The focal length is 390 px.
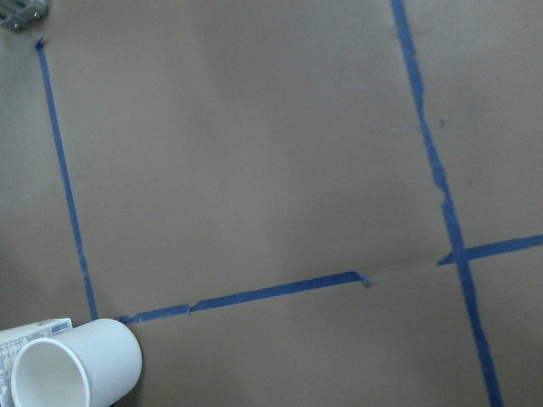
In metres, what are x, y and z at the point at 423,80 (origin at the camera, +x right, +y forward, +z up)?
(0.130, 0.337, 0.104)

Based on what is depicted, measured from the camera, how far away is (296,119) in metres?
0.373

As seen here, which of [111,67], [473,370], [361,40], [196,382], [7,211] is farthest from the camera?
[7,211]

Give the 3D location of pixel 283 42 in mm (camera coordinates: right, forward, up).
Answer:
(11, 377, 153)

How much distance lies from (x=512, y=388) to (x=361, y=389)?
4.78 inches

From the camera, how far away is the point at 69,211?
1.515 feet

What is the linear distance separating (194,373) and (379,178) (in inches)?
10.72

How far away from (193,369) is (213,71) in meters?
0.308

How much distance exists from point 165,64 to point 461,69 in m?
0.289

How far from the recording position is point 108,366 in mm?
377

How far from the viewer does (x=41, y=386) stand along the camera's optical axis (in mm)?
388

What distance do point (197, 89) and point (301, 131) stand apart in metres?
0.122

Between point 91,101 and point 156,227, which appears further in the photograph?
point 91,101

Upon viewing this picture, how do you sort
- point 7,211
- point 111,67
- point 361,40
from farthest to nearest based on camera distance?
point 7,211, point 111,67, point 361,40

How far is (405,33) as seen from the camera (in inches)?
13.46

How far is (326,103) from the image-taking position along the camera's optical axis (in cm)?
36.4

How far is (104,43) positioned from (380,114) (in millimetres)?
320

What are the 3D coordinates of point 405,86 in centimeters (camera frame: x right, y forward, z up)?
(11.6, 34.2, 10.1)

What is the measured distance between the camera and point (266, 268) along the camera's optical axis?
383 millimetres

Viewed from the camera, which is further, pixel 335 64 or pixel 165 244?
pixel 165 244

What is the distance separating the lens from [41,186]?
0.476m

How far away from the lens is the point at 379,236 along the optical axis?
0.349 m
